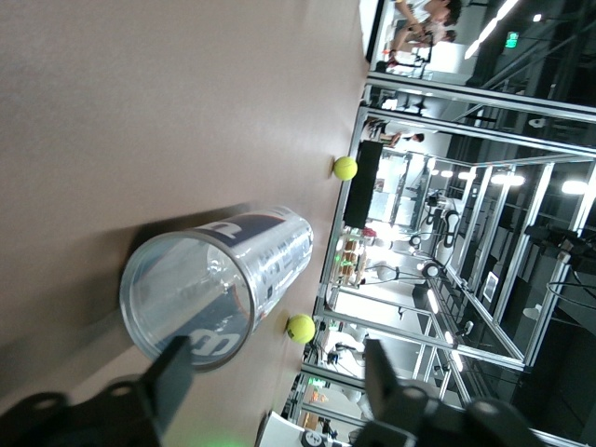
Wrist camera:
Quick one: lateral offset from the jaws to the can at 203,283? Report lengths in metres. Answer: left: 0.060 m
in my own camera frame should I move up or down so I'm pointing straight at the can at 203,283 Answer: up
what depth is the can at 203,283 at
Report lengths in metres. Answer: 0.259 m
